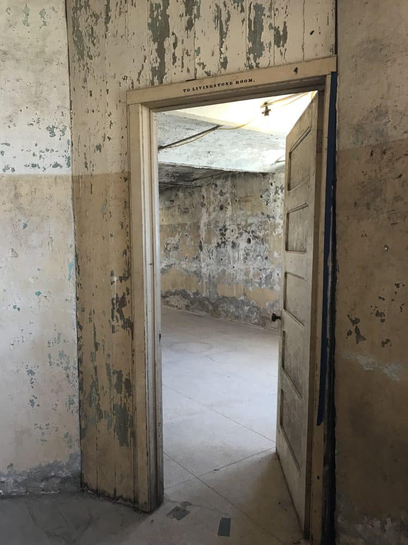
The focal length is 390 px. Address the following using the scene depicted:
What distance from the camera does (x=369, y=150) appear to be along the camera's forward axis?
1.57 meters

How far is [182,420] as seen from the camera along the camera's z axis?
10.4 feet

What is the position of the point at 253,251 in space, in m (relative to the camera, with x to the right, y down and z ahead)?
(0.80, -0.34, 6.33)

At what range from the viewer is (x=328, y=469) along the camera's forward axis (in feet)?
5.79

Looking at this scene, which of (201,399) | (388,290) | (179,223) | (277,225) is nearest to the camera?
(388,290)

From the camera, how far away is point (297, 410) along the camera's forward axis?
2.10 m

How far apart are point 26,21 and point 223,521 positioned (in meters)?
2.78

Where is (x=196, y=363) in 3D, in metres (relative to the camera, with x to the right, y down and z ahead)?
(-0.09, 1.06, 4.60)

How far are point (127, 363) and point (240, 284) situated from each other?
15.2 feet

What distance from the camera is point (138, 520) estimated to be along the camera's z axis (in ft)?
6.61

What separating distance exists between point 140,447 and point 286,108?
317cm

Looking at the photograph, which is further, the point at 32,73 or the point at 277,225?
the point at 277,225

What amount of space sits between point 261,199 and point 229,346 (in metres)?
2.38

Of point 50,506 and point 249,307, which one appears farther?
point 249,307

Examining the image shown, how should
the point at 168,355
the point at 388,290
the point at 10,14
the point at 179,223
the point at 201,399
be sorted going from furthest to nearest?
the point at 179,223
the point at 168,355
the point at 201,399
the point at 10,14
the point at 388,290

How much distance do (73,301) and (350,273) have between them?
143 cm

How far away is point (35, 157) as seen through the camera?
6.90ft

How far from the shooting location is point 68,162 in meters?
2.10

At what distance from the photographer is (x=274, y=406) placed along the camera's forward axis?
3.43 meters

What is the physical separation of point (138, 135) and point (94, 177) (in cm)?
32

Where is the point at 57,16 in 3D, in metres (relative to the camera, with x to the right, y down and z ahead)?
(-0.76, -1.33, 2.06)

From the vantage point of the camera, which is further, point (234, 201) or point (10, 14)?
point (234, 201)

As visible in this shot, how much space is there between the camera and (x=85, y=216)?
6.89ft
